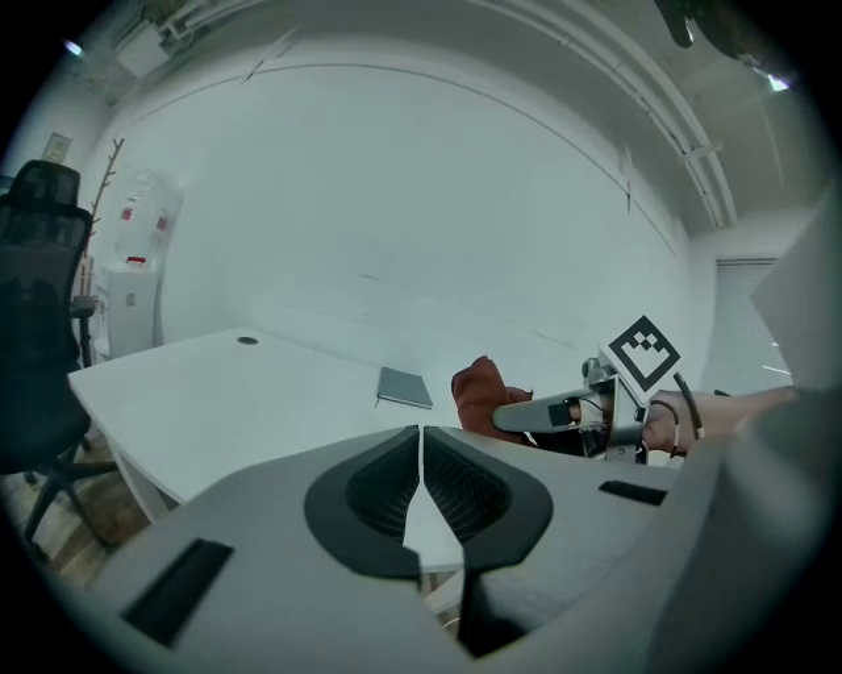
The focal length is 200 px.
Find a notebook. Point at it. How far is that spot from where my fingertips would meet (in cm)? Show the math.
Where the fingertips would meet: pixel (435, 425), depth: about 11.0 cm
Notebook: pixel (405, 387), depth: about 60.8 cm
Forward = object depth - fingertip depth = 60.8 - 11.0 = 49.8 cm
Right of the fingertips: about -5.7 cm
Down from the fingertips: about 11.3 cm
Distance = sqrt(forward^2 + right^2 + down^2) = sqrt(49.8^2 + (-5.7)^2 + 11.3^2) = 51.4 cm
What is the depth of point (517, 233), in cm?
74.1
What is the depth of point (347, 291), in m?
0.690
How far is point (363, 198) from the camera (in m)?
0.650
